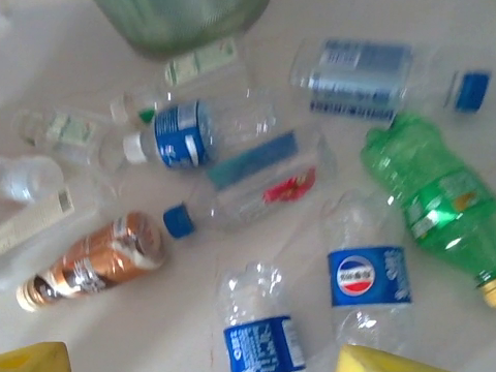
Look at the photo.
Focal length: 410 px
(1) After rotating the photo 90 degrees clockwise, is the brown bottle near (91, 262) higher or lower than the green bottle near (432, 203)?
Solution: Higher
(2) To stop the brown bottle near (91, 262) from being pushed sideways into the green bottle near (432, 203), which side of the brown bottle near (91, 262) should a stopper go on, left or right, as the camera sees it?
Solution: Right
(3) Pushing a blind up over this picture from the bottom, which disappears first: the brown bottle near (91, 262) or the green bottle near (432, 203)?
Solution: The brown bottle
